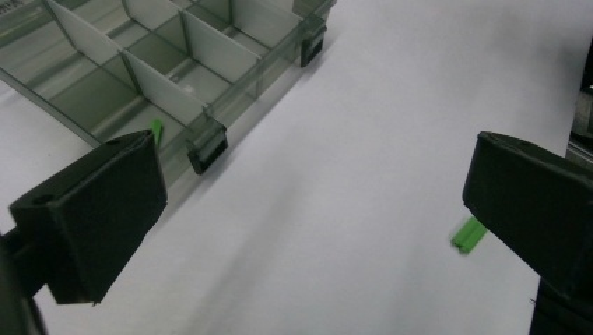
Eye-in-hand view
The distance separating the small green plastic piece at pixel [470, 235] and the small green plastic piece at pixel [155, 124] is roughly 217 mm.
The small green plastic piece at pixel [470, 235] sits 196 mm from the camera.
